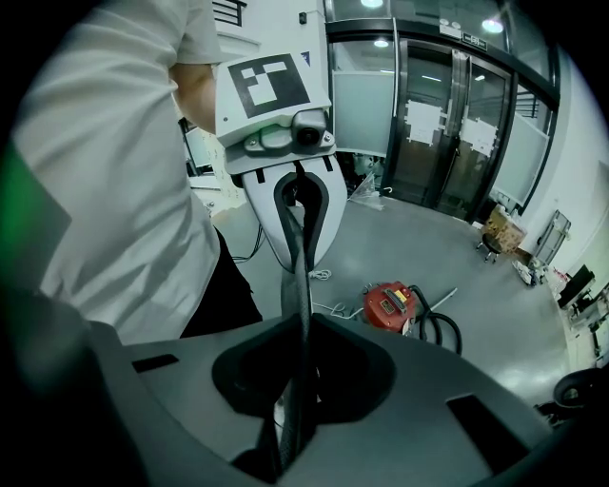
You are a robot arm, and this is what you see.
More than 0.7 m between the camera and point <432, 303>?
Yep.

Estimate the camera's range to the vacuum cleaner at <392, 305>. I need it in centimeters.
55.5 cm.

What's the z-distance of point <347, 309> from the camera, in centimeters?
99.9 cm.

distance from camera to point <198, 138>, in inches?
131.9 in.

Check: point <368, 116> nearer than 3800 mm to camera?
Yep.

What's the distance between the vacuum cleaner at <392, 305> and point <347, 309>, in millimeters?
500 mm.

